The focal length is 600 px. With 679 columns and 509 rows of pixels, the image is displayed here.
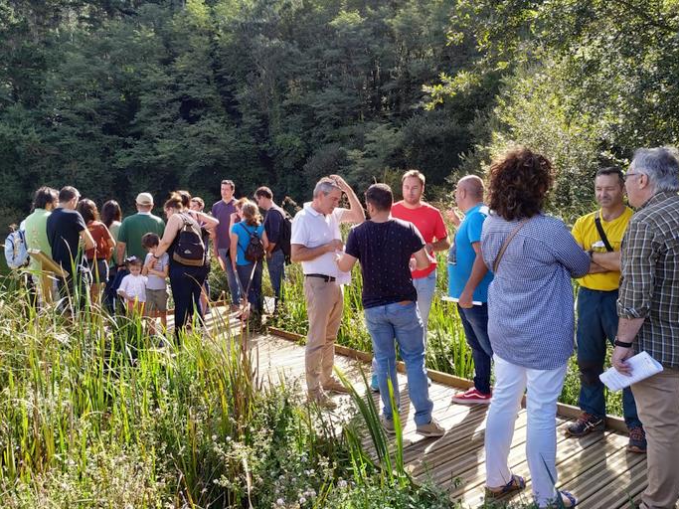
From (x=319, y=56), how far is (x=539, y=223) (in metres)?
33.3

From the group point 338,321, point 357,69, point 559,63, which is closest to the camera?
point 338,321

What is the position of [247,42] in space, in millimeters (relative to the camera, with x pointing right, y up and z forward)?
(-5350, 12289, 34920)

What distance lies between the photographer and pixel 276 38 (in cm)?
3454

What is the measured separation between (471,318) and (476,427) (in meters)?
0.70

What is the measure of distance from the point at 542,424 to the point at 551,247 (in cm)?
80

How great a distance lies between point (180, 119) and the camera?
34.8 m

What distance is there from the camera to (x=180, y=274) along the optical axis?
5.50 metres

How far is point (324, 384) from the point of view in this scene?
4.60 meters

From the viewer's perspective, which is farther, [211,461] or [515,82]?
[515,82]

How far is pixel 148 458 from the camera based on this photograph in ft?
8.70

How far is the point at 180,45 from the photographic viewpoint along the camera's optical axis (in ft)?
120

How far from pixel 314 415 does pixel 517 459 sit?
1.16 metres

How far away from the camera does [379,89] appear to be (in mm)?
31901

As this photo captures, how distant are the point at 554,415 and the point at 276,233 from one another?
4664 millimetres

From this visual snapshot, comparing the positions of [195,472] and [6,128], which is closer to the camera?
[195,472]

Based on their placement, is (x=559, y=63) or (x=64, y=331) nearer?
(x=64, y=331)

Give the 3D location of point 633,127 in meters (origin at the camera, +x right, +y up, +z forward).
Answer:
(2.32, 1.00, 4.75)

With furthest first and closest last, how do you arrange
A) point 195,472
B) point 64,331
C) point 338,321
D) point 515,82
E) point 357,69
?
point 357,69 > point 515,82 > point 338,321 > point 64,331 > point 195,472

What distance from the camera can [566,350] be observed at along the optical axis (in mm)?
2683

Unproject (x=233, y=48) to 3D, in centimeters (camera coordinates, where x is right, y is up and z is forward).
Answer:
(-622, 1207, 3530)

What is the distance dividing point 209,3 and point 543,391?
44.3m

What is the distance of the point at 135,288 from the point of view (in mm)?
6079
